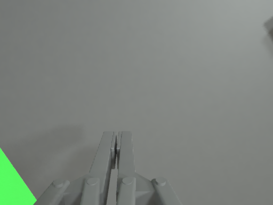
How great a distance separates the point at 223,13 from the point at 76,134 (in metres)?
0.171

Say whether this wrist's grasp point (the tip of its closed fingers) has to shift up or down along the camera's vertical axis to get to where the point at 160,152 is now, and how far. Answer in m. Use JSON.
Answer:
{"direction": "down", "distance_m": 0.024}

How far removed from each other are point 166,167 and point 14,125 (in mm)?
160

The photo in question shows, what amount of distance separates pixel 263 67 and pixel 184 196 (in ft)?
0.512

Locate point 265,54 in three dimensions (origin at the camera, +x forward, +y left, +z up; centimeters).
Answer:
(18.7, -11.2, 4.2)

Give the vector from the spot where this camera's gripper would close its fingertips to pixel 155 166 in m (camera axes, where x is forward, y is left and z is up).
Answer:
(0.073, -0.034, -0.040)

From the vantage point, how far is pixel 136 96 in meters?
0.201

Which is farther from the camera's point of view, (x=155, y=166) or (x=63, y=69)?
(x=155, y=166)

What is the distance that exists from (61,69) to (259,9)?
6.83 inches

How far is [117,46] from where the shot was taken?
185mm

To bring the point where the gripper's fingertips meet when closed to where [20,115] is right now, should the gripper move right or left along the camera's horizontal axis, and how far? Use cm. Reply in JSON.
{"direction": "left", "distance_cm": 9.8}

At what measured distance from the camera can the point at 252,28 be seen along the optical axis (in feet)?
0.590

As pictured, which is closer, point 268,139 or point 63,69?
point 63,69

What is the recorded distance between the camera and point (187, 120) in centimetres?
20.9

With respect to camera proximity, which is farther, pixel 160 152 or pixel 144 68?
pixel 160 152

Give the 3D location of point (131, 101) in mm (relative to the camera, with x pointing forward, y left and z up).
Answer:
(203, 5, 1)

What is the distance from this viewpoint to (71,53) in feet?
0.616

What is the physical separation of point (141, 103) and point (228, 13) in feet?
0.347

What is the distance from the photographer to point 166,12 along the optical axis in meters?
0.176

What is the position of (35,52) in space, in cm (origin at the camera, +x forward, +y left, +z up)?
(18.8, 8.7, 4.3)

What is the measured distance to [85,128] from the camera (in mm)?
213

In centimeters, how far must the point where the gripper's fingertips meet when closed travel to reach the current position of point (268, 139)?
15.7

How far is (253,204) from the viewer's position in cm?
24.5

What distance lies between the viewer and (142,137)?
21.6cm

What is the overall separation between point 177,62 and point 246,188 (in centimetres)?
16.1
